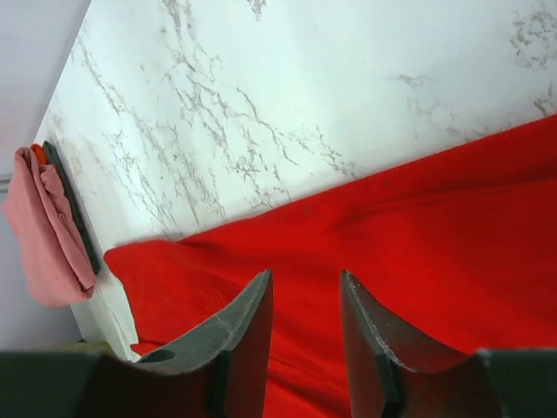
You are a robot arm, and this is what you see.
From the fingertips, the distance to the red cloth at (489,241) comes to 0.08 m.
